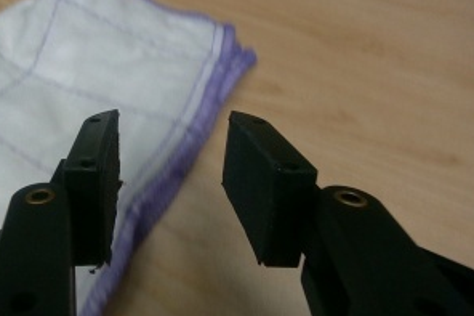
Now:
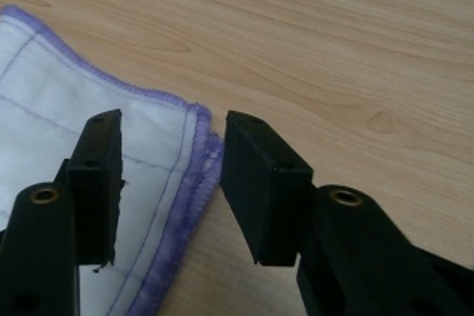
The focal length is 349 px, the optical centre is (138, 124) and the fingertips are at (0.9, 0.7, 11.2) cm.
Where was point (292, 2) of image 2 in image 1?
out of view
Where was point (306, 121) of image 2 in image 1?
[309, 45]
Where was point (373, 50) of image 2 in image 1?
out of view
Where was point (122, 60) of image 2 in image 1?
out of view
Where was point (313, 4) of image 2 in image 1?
out of view
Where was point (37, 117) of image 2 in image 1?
[94, 20]
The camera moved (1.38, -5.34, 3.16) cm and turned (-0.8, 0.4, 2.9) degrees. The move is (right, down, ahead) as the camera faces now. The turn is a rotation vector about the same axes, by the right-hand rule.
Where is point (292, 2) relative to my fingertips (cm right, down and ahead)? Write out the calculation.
Same point in image 1: out of view, so can't triangulate
Estimated depth ≈ 22.7 cm
Right of the camera = (x - centre x) * depth / focal length = (292 - 138) * 22.7 / 349 = 10.0 cm
Down from the camera = (y - centre y) * depth / focal length = (2 - 124) * 22.7 / 349 = -7.9 cm
From the fingertips = (right, down, depth) - fingertips = (10.0, -7.9, 22.7) - (0.9, 0.7, 11.2) = (9.1, -8.6, 11.5) cm
Between the fingers? no
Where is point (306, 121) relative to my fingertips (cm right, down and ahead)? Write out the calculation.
Same point in image 1: (309, 45)
Lens distortion: small
With the camera's turn undone = (309, 45) rotated by (0.8, -0.4, -2.9) degrees = (302, 32)
Shift in y = 32 - 121 = -89 px
Pixels from centre = 32 - 124 = -92 px
Depth = (focal length * move down - pixels from centre * move ahead) / shift = (349 * (-5.34) - (-92) * 3.16) / (-89) = (-1863.66 - (-290.72)) / (-89) = -1572.94 / (-89) = 17.7 cm
Right of the camera = (x - centre x) * depth / focal length = (306 - 138) * 17.7 / 349 = 8.5 cm
Down from the camera = (y - centre y) * depth / focal length = (121 - 124) * 17.7 / 349 = -0.2 cm
From the fingertips = (right, down, depth) - fingertips = (8.5, -0.2, 17.7) - (0.9, 0.7, 11.2) = (7.6, -0.9, 6.5) cm
Between the fingers? no
